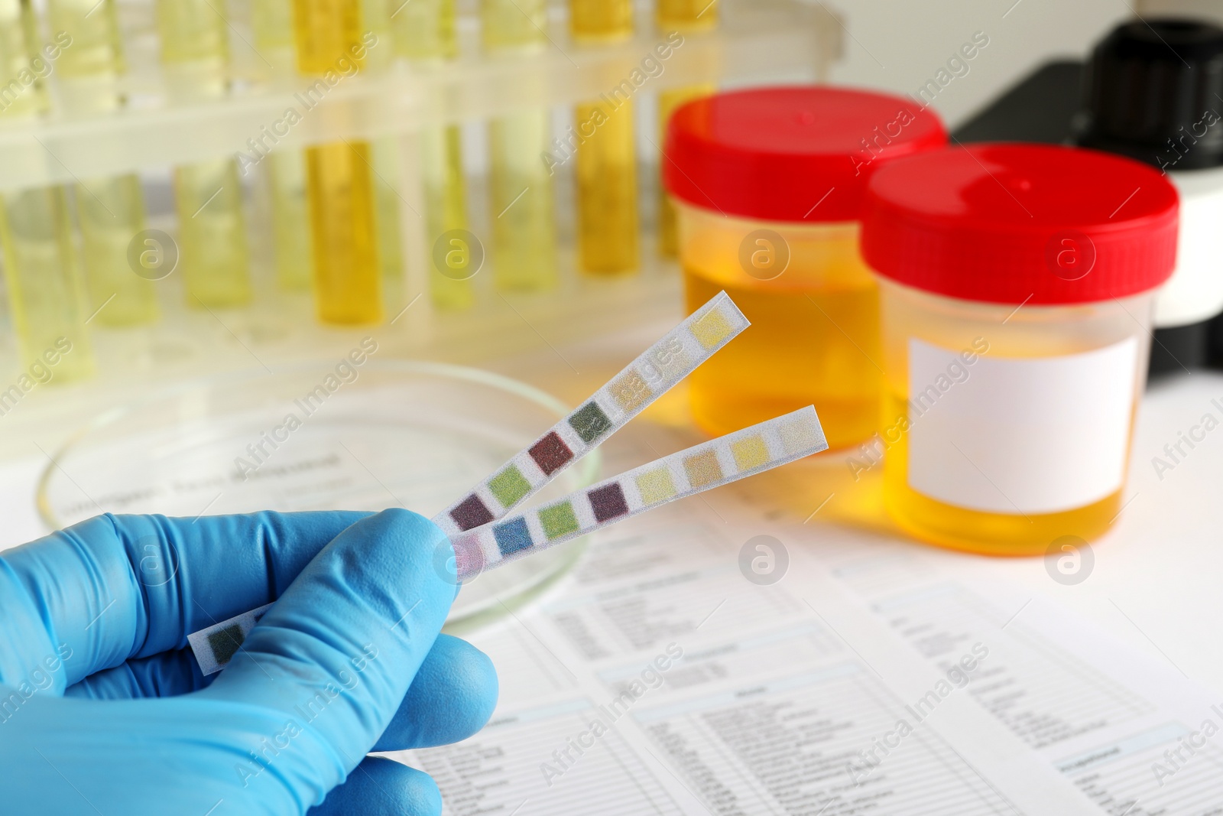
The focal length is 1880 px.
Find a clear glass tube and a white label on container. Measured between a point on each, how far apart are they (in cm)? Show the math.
Clear glass tube: pixel (443, 208), depth ≈ 43.8 cm
White label on container: pixel (1019, 428), depth ≈ 35.0 cm
Difference across the image ≈ 12.6 cm
Depth difference = 43.8 − 35.0 = 8.8 cm
Straight-line distance = √(difference across the image² + depth difference²) = √(12.6² + 8.8²) = 15.4 cm
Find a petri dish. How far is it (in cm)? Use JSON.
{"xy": [321, 452], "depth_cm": 40.5}
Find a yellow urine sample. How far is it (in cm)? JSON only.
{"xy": [784, 326], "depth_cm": 39.1}
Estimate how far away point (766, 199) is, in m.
0.381
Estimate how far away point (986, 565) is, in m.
0.363
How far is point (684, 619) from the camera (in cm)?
34.9
